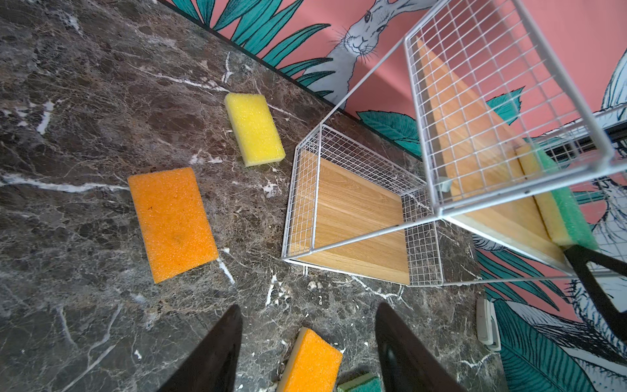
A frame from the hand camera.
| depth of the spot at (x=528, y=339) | 604 millimetres. |
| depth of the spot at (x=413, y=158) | 671 millimetres. |
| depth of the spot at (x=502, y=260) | 699 millimetres. |
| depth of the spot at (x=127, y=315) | 227 millimetres. |
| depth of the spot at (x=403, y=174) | 606 millimetres. |
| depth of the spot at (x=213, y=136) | 340 millimetres. |
